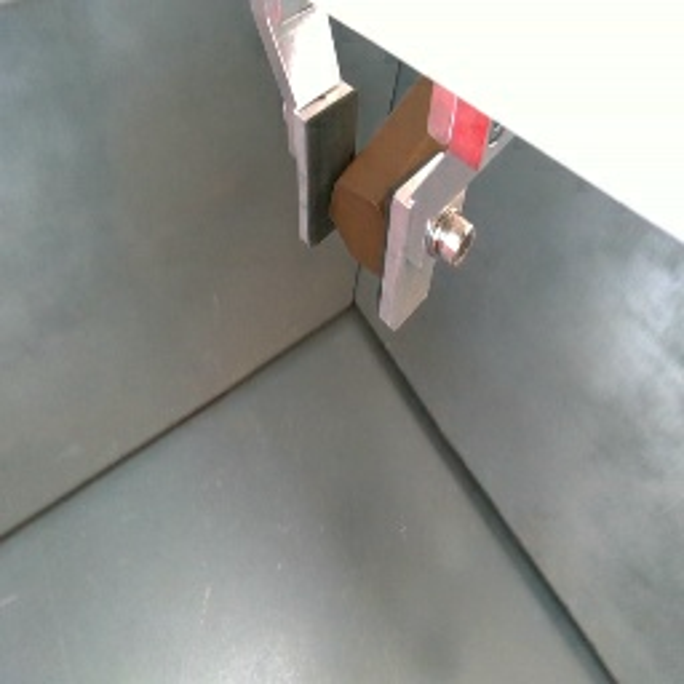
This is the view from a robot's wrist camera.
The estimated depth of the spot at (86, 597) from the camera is 10 in.
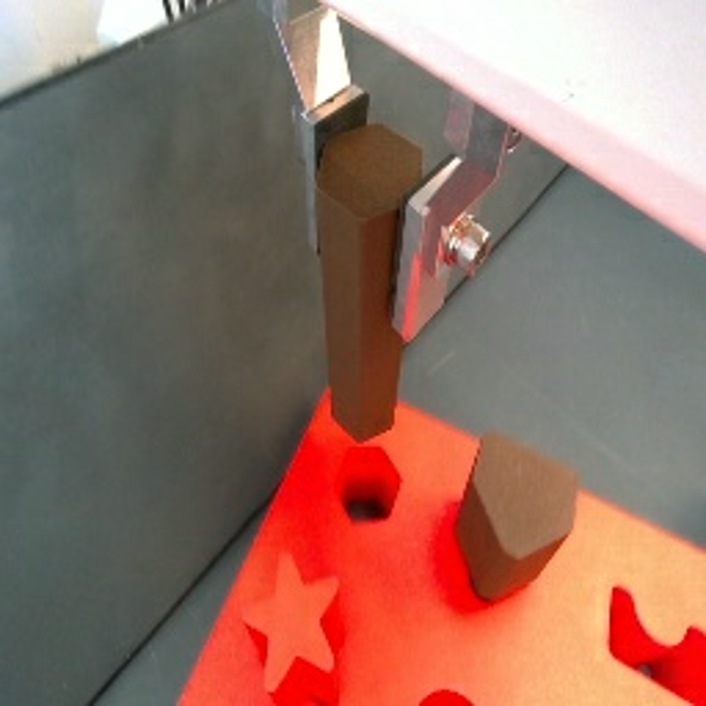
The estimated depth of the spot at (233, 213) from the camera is 10 in.
